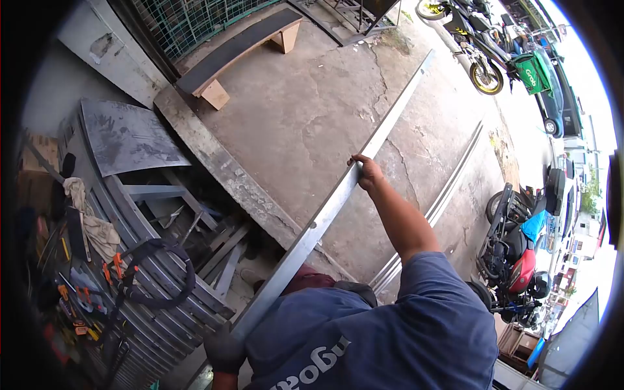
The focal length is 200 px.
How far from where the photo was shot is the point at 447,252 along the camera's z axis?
1.603 meters

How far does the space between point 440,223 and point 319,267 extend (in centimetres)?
120.3

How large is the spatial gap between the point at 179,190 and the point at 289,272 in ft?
3.356

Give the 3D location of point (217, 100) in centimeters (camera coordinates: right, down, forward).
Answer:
(-55.1, -54.6, 91.1)

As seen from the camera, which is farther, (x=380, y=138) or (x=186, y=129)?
(x=186, y=129)

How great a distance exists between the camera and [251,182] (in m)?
1.035

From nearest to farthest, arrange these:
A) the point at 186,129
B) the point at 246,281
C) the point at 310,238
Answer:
the point at 310,238 < the point at 186,129 < the point at 246,281

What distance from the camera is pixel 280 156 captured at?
3.804 feet

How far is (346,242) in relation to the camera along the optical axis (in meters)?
1.283

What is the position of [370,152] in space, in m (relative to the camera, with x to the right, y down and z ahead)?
(0.183, -0.162, 0.662)

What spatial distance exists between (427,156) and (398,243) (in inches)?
54.07

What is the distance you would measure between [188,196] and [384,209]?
45.36 inches

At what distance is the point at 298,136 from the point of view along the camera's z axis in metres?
1.171

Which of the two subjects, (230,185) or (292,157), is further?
(292,157)

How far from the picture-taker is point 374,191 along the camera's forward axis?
566 millimetres

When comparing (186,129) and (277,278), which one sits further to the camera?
(186,129)

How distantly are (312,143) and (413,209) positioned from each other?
2.859 ft

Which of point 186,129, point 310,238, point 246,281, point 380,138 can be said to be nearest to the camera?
point 310,238

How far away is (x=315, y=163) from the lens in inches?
47.68

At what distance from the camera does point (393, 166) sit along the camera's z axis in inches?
54.31

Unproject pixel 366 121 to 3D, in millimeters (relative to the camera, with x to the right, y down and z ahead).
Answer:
(351, -547, 1308)

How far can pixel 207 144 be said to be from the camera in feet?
3.085

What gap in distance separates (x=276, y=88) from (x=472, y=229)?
2.380 meters
